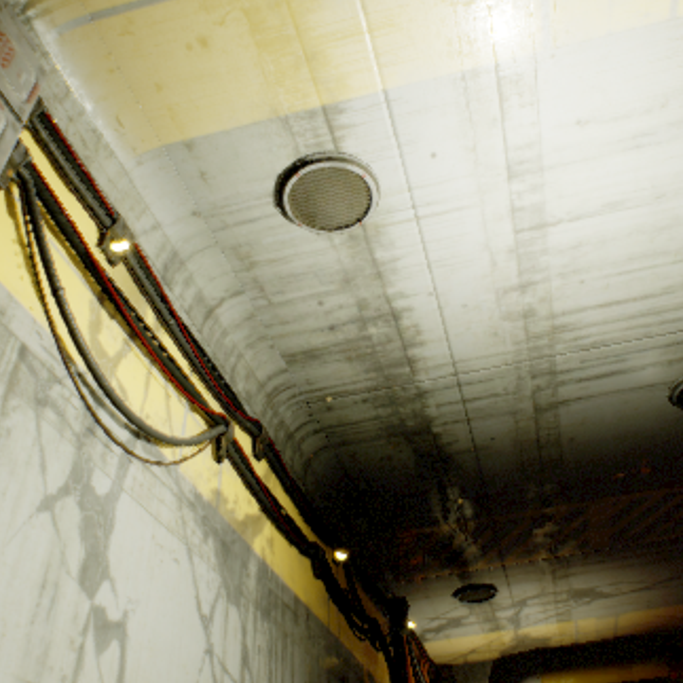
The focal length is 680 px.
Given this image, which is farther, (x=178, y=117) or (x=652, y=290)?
(x=652, y=290)

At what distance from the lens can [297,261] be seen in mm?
6142

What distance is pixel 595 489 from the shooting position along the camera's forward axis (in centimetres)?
1011

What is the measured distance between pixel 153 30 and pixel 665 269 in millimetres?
5048

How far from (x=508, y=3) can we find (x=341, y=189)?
1.89 metres

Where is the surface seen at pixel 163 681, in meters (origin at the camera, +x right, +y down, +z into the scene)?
(-1.13, 2.15, 4.66)

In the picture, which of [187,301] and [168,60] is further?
[187,301]

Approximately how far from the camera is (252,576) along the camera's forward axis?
6.48 m

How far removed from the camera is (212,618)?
18.1 ft

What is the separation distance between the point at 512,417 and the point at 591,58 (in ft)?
15.8

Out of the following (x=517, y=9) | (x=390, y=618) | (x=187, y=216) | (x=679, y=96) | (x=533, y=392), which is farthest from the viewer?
(x=390, y=618)

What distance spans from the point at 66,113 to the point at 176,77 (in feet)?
2.55

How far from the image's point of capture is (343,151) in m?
5.20

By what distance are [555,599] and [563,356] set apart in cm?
825

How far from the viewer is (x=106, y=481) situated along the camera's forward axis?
4385 mm

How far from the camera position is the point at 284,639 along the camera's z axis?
7.00m

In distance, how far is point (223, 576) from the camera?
5.85m

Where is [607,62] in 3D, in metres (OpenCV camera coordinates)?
(1.94, -2.04, 4.65)

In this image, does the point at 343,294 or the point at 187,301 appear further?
the point at 343,294

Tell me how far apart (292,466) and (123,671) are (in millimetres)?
4162

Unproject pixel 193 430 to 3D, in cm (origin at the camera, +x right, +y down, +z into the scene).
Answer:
(-121, 70, 577)

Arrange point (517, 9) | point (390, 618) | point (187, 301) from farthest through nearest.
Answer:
point (390, 618), point (187, 301), point (517, 9)

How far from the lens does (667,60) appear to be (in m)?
4.66
